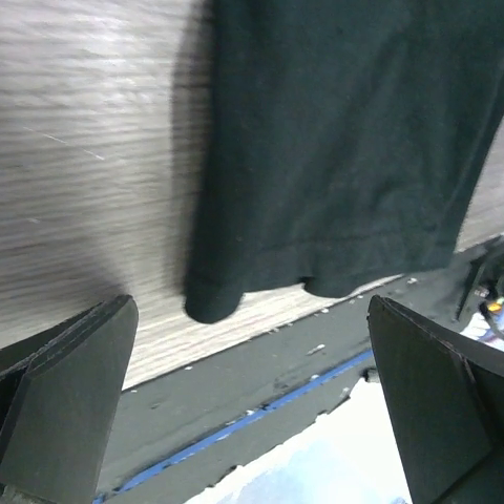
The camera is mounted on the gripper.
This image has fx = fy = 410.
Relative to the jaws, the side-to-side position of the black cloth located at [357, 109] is 4.5 cm right.
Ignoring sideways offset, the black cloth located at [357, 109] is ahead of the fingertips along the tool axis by 7.5 cm.
